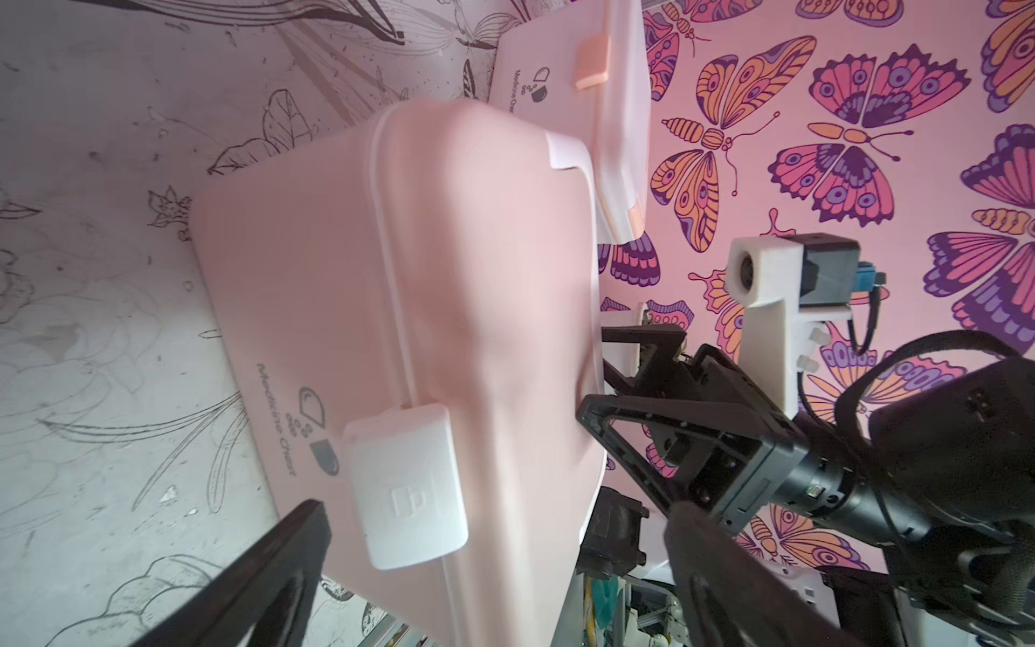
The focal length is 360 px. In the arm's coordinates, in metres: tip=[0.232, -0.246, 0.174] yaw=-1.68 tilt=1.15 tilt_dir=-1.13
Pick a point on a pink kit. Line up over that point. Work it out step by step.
Pink kit: at (392, 291)
Spot straight below the gripper: (417, 500)
Error right in the picture ≈ -0.009 m
Error up in the picture ≈ 0.057 m
Picture right, in the arm's axes = (cos(yaw), sin(yaw)) = (cos(-1.68), sin(-1.68)) = (-0.109, -0.994)
Picture up, in the arm's axes = (-sin(yaw), cos(yaw)) = (0.994, -0.109)
Move = error right * picture right + error up * picture up = -0.009 * (-0.109, -0.994) + 0.057 * (0.994, -0.109) = (0.058, 0.003) m
New position = tip + move = (0.232, -0.246) + (0.058, 0.003) = (0.290, -0.243) m
Length of the move = sqrt(0.058^2 + 0.003^2) = 0.058 m
Lined up before the move (within 0.02 m)? 0.058 >= 0.02, so no
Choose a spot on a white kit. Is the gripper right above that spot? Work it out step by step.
White kit: at (538, 50)
Spot straight below the gripper: (417, 500)
Error right in the picture ≈ 0.264 m
Error up in the picture ≈ 0.324 m
Picture right, in the arm's axes = (cos(yaw), sin(yaw)) = (cos(-1.68), sin(-1.68)) = (-0.109, -0.994)
Picture up, in the arm's axes = (-sin(yaw), cos(yaw)) = (0.994, -0.109)
Move = error right * picture right + error up * picture up = 0.264 * (-0.109, -0.994) + 0.324 * (0.994, -0.109) = (0.293, -0.298) m
New position = tip + move = (0.232, -0.246) + (0.293, -0.298) = (0.525, -0.544) m
Length of the move = sqrt(0.293^2 + (-0.298)^2) = 0.418 m
Lined up (within 0.02 m)? 0.418 >= 0.02, so no
